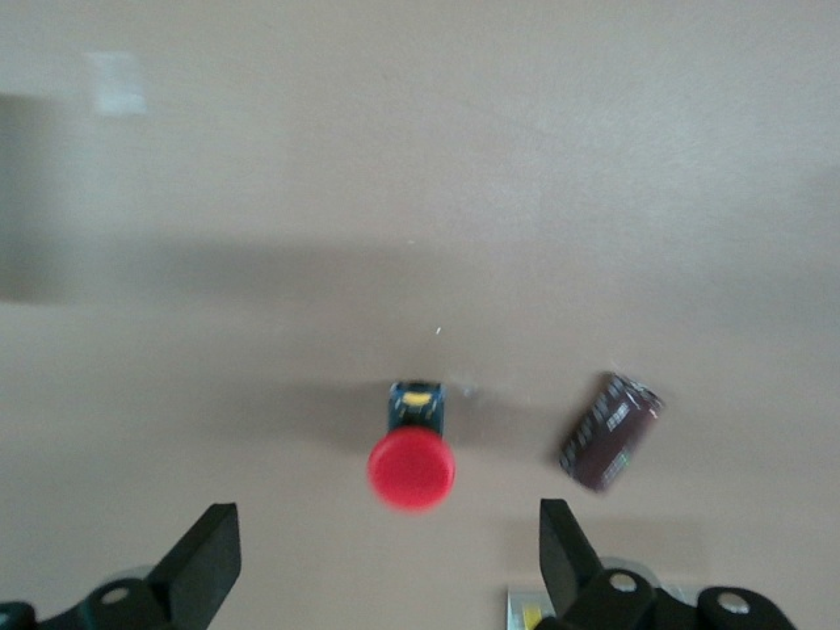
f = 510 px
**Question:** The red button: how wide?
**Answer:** 3.9 cm

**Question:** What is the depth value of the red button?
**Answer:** 22.7 cm

